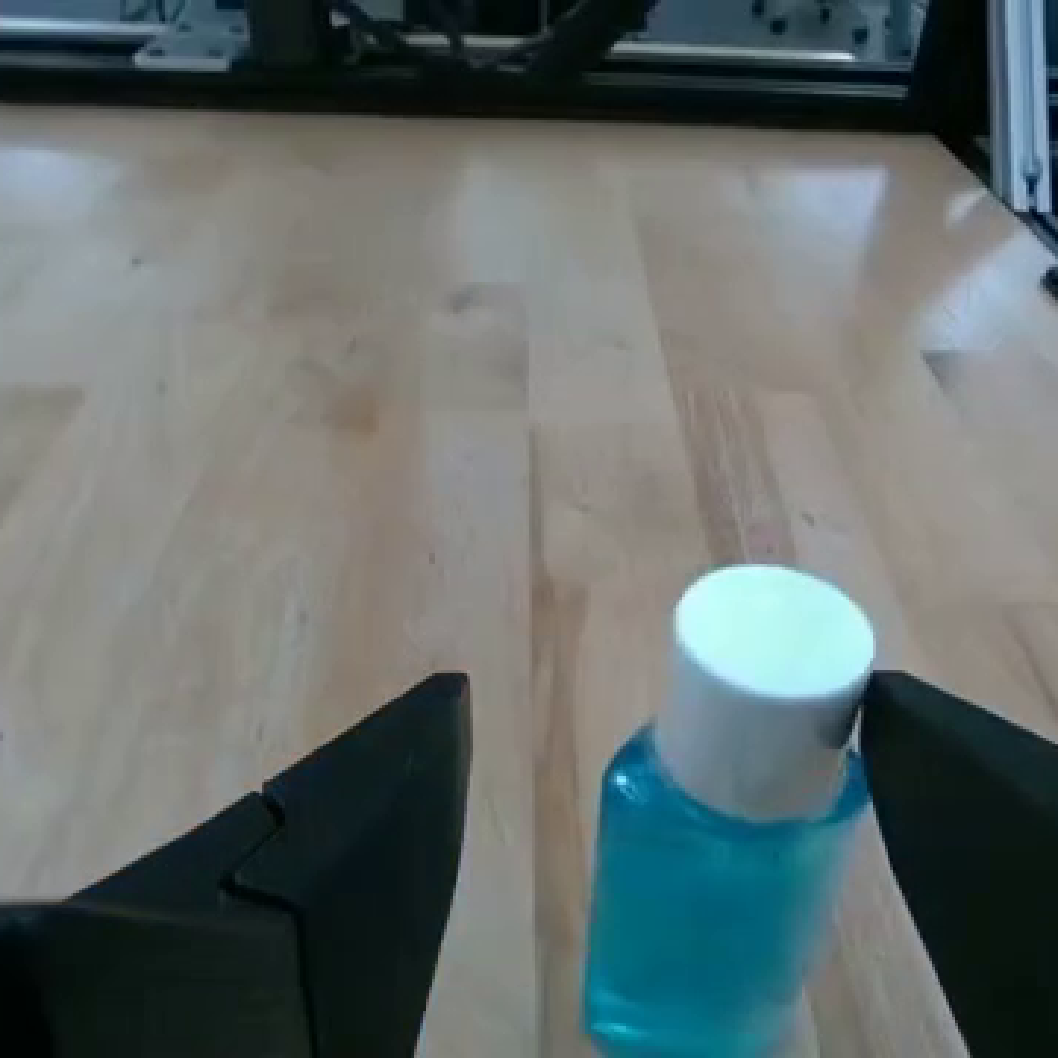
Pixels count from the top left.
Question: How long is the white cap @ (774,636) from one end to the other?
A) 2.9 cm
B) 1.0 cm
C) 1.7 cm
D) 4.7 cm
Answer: A) 2.9 cm

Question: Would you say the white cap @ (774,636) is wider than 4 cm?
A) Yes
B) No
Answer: B) No

